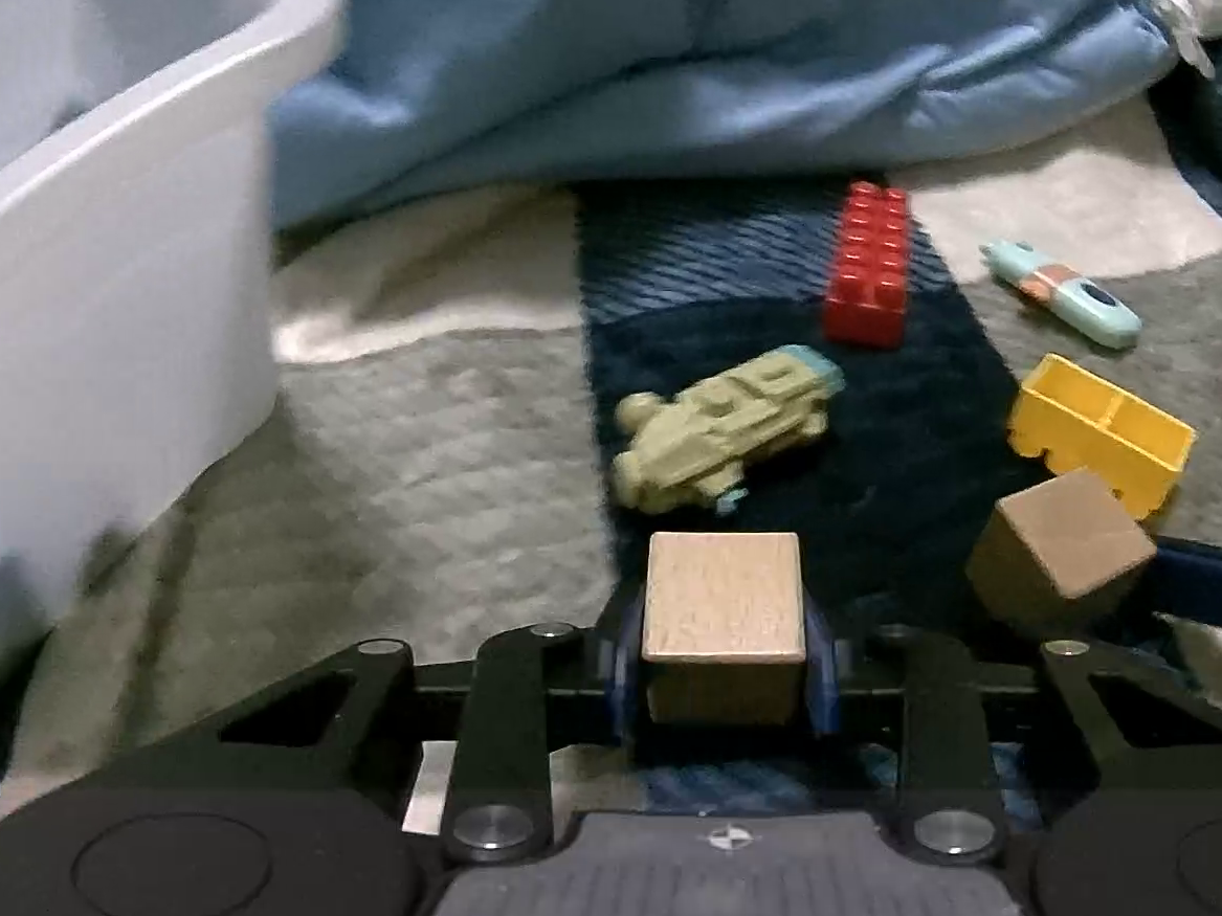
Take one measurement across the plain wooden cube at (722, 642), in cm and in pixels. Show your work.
Physical size ≈ 3.6 cm
Edges: (722, 723), (724, 533)
Size in pixels = √((724 − 722)² + (723 − 533)²) = 190 px
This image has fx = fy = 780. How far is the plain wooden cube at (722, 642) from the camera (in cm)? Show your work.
Distance = focal length × physical size / size in pixels = 780 × 3.6 / 190 = 14.8 cm
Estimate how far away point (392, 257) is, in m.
0.26
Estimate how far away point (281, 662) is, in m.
0.15
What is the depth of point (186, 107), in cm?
9.4
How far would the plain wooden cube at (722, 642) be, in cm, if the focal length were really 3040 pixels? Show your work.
Distance = focal length × physical size / size in pixels = 3040 × 3.6 / 190 = 57.6 cm
